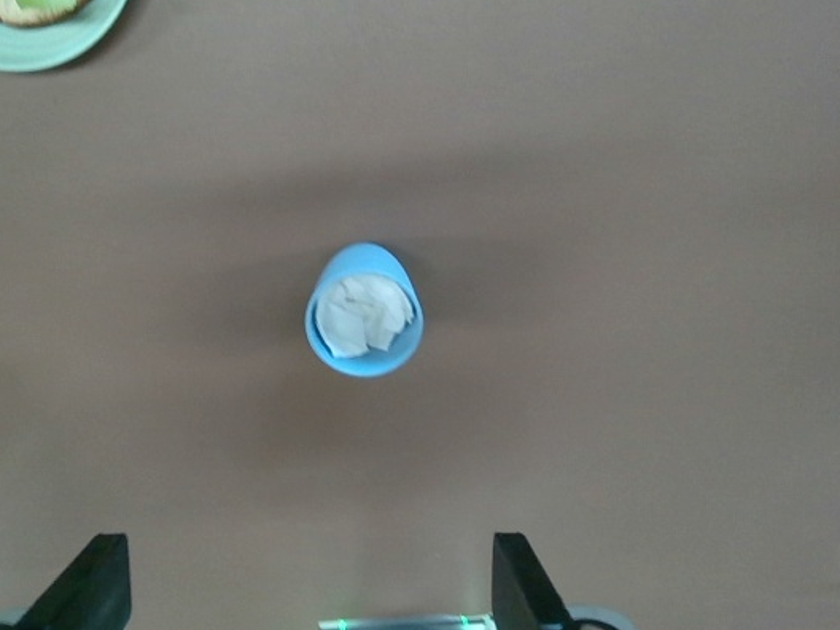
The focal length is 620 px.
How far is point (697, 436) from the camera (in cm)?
57.0
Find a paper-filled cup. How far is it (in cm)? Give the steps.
Position in the image: (363, 274)
Opposite edges: (321, 272), (408, 358)
Span in the image = √((408 − 321)² + (358 − 272)²) = 122 px
Actual span ≈ 8.6 cm
Depth = focal length × actual span ÷ span in the image = 620 × 8.6 ÷ 122 = 43.7 cm
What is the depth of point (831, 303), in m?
0.516
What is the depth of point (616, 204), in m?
0.484
